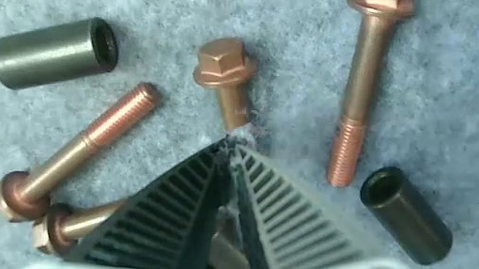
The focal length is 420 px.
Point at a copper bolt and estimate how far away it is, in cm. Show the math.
Position in the image: (23, 191)
Opposite edges: (0, 211), (155, 106)
Size in pixels = √((155 - 0)² + (211 - 106)²) = 187 px
Real size ≈ 7.0 cm
Depth = focal length · real size / size in pixels = 420 · 7.0 / 187 = 15.7 cm
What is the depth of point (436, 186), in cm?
15.6
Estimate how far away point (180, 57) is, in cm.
14.3
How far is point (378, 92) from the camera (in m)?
0.14
